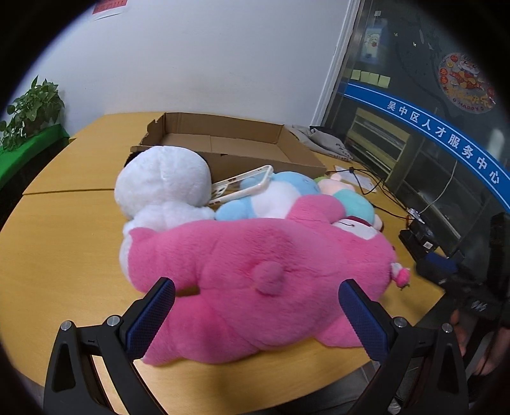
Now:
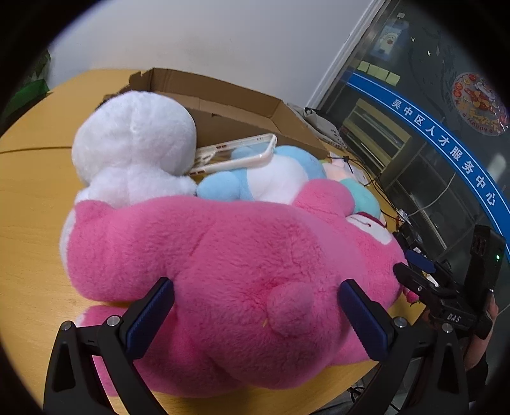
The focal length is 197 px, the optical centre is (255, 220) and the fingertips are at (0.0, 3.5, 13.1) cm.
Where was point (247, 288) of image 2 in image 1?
[242, 267]
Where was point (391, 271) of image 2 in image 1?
[371, 259]
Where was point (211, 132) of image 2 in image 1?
[222, 169]
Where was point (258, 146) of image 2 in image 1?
[259, 176]
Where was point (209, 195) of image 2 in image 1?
[224, 218]
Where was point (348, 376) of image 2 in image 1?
[353, 359]
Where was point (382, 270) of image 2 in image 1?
[361, 259]
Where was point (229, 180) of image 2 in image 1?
[238, 206]
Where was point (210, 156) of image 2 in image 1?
[224, 188]
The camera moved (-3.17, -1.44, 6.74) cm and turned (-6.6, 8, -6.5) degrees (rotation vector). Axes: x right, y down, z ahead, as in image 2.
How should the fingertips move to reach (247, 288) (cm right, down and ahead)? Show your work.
Same point in image 1: (242, 267)
Lens distortion: small
With the camera's turn undone = (242, 267) rotated by (6.6, -8, 6.5) degrees = (211, 241)
Disparity in y = 241 - 288 = -47 px
Pixels from centre = 241 - 220 = 21 px
Depth = (focal length * move down - pixels from centre * move ahead) / disparity = (197 * (-1.44) - 21 * 6.74) / (-47) = (-283.68 - 141.54) / (-47) = -425.22 / (-47) = 9.0 cm
Right of the camera ≈ -0.4 cm
Down from the camera ≈ 3.3 cm
Offset = (right, down, depth) - fingertips = (-0.4, 3.3, 9.0) - (0.0, 3.5, 13.1) = (-0.4, -0.2, -4.1) cm
If I closed now, would that point be between the fingertips? maybe
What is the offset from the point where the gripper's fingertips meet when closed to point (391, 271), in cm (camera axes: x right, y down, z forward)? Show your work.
Same point in image 1: (371, 259)
Lens distortion: too large to triangulate
Estimated depth ≈ 16.0 cm
Right of the camera ≈ 13.8 cm
Down from the camera ≈ 5.2 cm
Offset = (right, down, depth) - fingertips = (13.8, 5.2, 16.0) - (0.0, 3.5, 13.1) = (13.8, 1.7, 2.9) cm
If I closed now, would that point be between the fingertips? no
